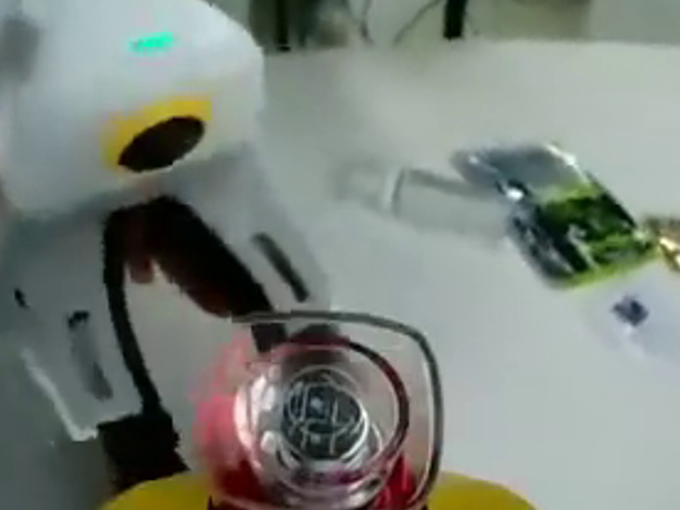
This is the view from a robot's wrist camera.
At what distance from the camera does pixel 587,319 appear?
31.1 cm
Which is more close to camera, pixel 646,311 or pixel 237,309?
pixel 237,309
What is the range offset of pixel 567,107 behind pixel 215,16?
41.5 cm
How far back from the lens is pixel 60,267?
14.0 cm
